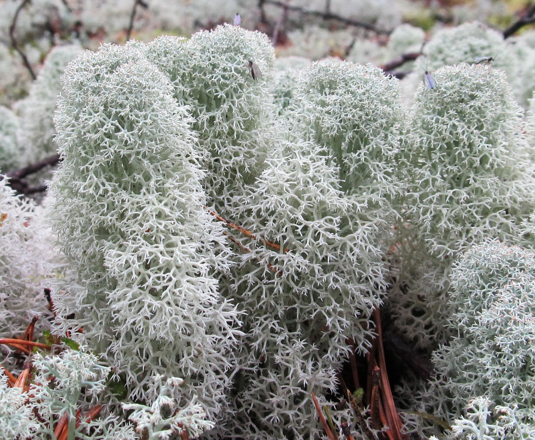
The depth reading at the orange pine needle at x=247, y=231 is seventeen centimetres.
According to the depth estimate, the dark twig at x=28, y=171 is twenty-five centimetres from the camera.
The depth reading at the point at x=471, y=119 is seventeen centimetres.
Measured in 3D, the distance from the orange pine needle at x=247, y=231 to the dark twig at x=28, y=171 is eleven centimetres.
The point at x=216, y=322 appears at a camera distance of sixteen centimetres.
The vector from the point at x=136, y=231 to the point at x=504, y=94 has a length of ten centimetres.
